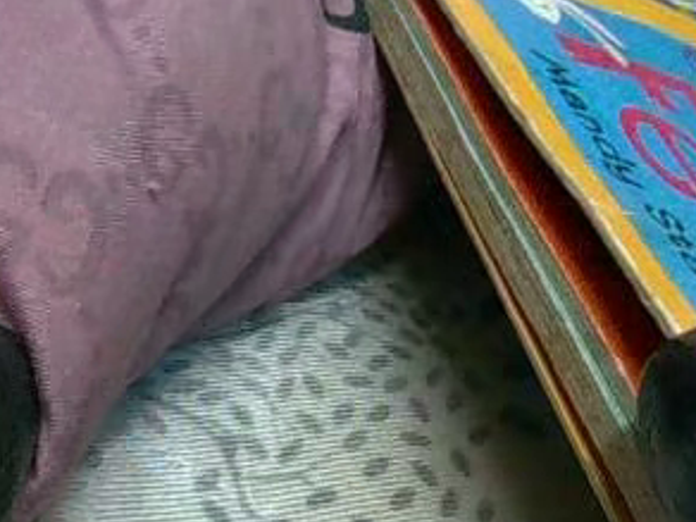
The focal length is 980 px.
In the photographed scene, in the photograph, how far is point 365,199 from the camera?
0.161 meters

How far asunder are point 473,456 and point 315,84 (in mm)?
64

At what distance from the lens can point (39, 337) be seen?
0.096 m

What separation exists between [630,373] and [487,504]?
4.5cm

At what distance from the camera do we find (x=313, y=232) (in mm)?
152

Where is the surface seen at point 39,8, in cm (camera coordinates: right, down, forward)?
(-3.4, -2.8, 10.7)

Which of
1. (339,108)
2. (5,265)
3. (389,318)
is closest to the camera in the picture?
(5,265)

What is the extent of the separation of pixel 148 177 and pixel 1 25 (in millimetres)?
23

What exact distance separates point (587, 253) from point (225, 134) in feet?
0.164

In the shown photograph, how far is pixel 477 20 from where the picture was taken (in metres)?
0.153

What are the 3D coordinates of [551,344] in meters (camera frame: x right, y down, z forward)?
(0.026, 0.011, 0.127)

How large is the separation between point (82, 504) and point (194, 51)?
0.193 ft

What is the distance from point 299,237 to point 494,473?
0.163 feet

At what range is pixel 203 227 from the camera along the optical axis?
4.68 inches

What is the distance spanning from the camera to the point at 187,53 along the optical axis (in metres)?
0.116

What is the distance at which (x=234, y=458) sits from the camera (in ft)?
0.458

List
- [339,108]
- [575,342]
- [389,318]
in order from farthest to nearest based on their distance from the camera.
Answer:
[389,318] → [339,108] → [575,342]

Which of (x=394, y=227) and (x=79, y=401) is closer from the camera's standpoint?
(x=79, y=401)

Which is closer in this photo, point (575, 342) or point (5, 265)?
point (5, 265)

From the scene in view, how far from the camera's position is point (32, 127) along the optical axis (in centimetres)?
10.1

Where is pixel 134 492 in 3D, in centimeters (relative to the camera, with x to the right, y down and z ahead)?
(-2.9, 3.1, 12.7)

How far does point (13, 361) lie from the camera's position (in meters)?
0.091

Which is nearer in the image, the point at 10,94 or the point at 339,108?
the point at 10,94
